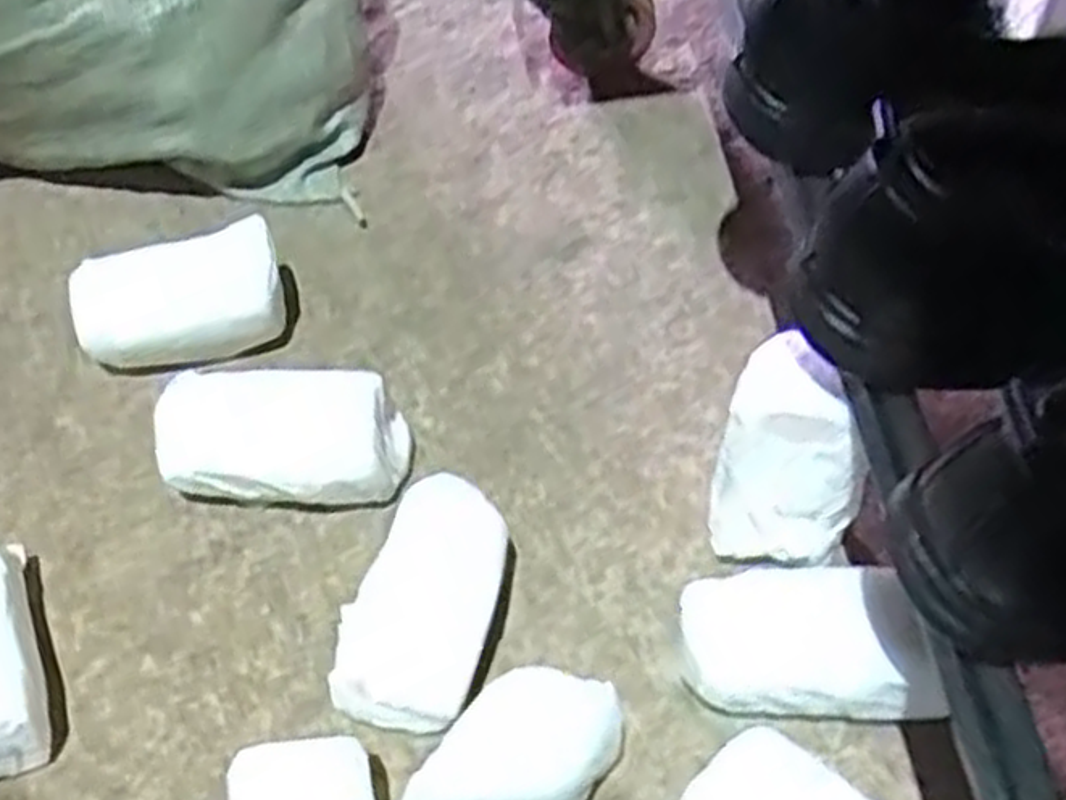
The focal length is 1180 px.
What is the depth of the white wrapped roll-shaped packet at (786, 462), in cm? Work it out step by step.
Opposite edges: (795, 331), (759, 560)
Actual size ≈ 10.5 cm
Size in pixels = √((795 - 759)² + (560 - 331)²) = 232 px
Depth = focal length × actual size / size in pixels = 1180 × 10.5 / 232 = 53.4 cm
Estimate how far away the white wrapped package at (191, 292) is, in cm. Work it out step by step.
Opposite edges: (74, 330), (280, 275)
Actual size ≈ 11.6 cm
Size in pixels = √((280 - 74)² + (330 - 275)²) = 213 px
Depth = focal length × actual size / size in pixels = 1180 × 11.6 / 213 = 64.3 cm
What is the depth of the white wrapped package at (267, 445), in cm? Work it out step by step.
Opposite edges: (153, 437), (412, 437)
Actual size ≈ 13.0 cm
Size in pixels = 412 - 153 = 259 px
Depth = focal length × actual size / size in pixels = 1180 × 13.0 / 259 = 59.2 cm
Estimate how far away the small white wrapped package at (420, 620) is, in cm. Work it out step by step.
Opposite edges: (467, 480), (375, 727)
Actual size ≈ 12.2 cm
Size in pixels = √((467 - 375)² + (727 - 480)²) = 264 px
Depth = focal length × actual size / size in pixels = 1180 × 12.2 / 264 = 54.5 cm
